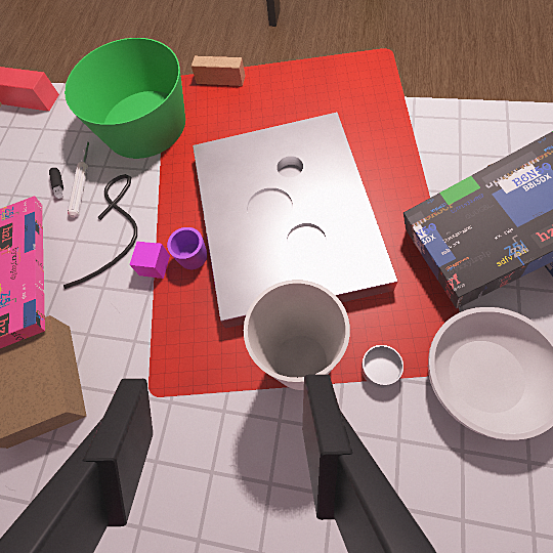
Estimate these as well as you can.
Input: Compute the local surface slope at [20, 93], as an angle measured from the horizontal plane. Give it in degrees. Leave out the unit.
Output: 90
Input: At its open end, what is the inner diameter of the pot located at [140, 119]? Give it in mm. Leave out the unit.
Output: 131
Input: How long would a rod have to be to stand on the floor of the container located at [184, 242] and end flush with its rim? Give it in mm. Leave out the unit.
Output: 27
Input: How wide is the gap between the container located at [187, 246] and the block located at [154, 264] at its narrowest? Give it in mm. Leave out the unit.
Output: 8
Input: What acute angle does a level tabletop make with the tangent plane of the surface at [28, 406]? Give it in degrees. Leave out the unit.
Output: 0
